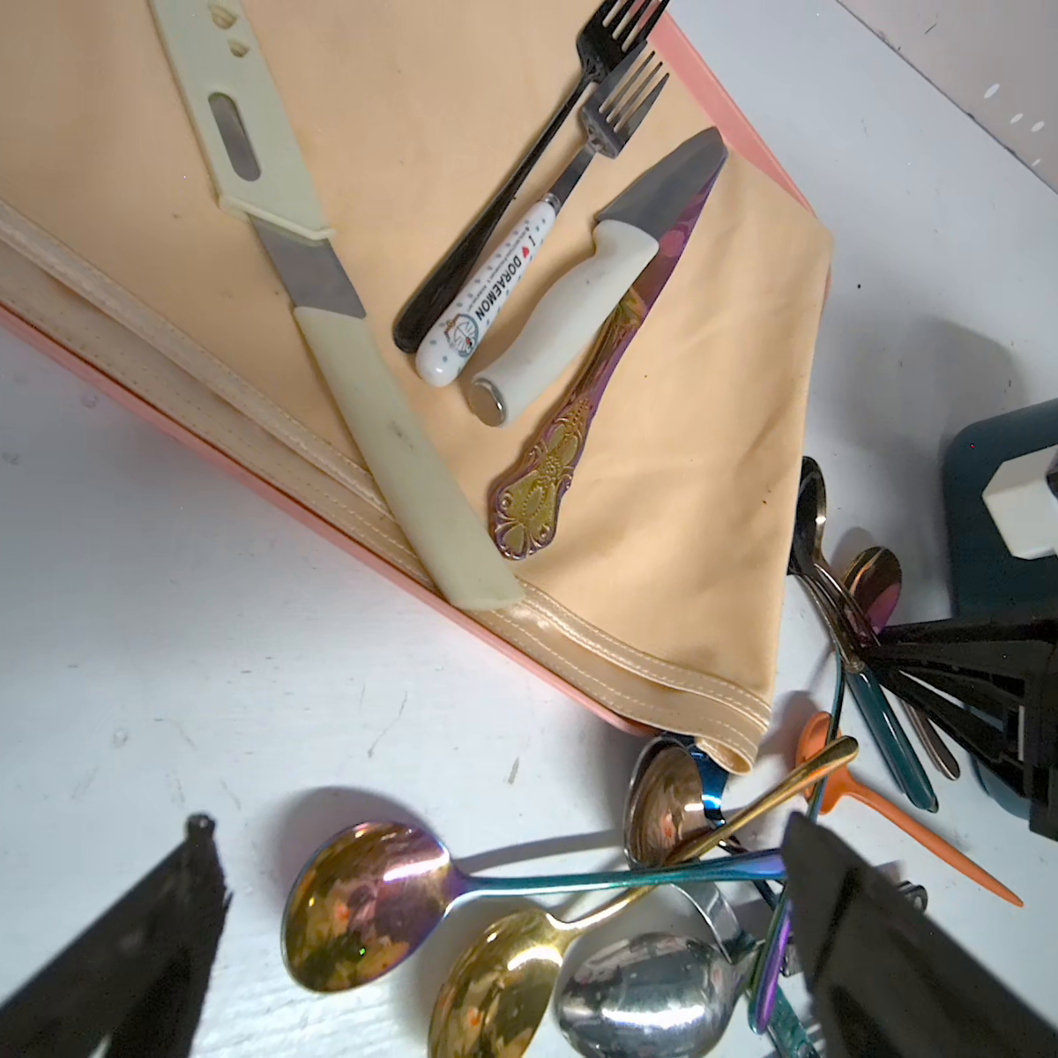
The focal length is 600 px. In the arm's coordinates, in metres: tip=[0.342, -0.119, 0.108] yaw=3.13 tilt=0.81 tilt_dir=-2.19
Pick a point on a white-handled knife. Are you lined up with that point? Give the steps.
White-handled knife: pixel (235, 108)
Where the gripper would land if lowered vertically: (339, 750)
Offset right in the picture ≈ -0.042 m
Offset up in the picture ≈ 0.173 m
Picture right, in the arm's axes = (cos(yaw), sin(yaw)) = (cos(3.13), sin(3.13)) = (-1.000, 0.012)
Picture up, in the arm's axes = (-sin(yaw), cos(yaw)) = (-0.012, -1.000)
Move = offset right × picture right + offset up × picture up = -0.042 × (-1.000, 0.012) + 0.173 × (-0.012, -1.000) = (0.040, -0.174) m
Goal = tip + move = (0.342, -0.119) + (0.040, -0.174) = (0.382, -0.293) m
Distance to move = √(0.040² + (-0.174)²) = 0.179 m
Lined up (within 0.02 m)? 0.179 ≥ 0.02, so no
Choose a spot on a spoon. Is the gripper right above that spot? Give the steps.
Spoon: pixel (500, 986)
Where the gripper would land if lowered vertically: (339, 750)
Offset right in the picture ≈ 0.047 m
Offset up in the picture ≈ -0.065 m
Picture right, in the arm's axes = (cos(yaw), sin(yaw)) = (cos(3.13), sin(3.13)) = (-1.000, 0.012)
Picture up, in the arm's axes = (-sin(yaw), cos(yaw)) = (-0.012, -1.000)
Move = offset right × picture right + offset up × picture up = 0.047 × (-1.000, 0.012) + (-0.065) × (-0.012, -1.000) = (-0.046, 0.066) m
Goal = tip + move = (0.342, -0.119) + (-0.046, 0.066) = (0.296, -0.053) m
Distance to move = √((-0.046)² + 0.066²) = 0.080 m
Lined up (within 0.02 m)? 0.080 ≥ 0.02, so no
